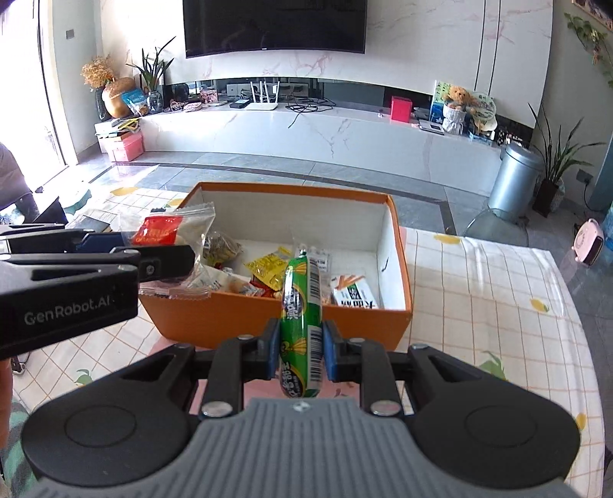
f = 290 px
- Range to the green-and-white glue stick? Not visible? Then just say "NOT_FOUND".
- NOT_FOUND
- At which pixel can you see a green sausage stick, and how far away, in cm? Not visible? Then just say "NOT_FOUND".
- (301, 322), 13.0 cm
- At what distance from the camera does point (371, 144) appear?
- roughly 152.3 cm
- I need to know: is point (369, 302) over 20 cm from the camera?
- yes
